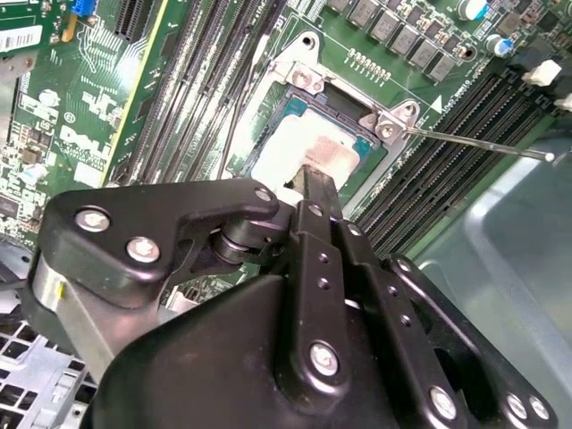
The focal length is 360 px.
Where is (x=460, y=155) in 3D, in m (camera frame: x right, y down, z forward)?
(0.088, -0.028, 0.176)

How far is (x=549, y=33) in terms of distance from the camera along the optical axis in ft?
0.482

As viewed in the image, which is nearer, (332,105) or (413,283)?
(413,283)

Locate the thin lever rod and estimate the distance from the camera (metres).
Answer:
[487, 147], 0.120 metres

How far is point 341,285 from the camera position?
89mm

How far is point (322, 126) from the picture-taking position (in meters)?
0.165

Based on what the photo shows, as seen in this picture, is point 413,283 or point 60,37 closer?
point 413,283

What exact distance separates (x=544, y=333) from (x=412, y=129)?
0.098 m

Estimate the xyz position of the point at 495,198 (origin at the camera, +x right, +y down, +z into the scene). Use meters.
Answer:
(0.111, -0.007, 0.185)

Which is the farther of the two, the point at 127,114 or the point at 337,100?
the point at 337,100

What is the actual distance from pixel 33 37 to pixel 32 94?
5.4 centimetres

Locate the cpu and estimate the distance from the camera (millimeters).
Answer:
(301,151), 170 millimeters

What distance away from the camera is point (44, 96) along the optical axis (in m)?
0.165

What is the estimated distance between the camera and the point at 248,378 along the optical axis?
62mm

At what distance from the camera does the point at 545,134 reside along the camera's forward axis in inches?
6.69

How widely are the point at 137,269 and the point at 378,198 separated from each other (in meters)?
0.148

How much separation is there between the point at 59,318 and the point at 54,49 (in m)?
0.136

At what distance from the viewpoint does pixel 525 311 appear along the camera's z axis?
0.143 metres

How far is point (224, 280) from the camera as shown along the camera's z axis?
0.774 feet
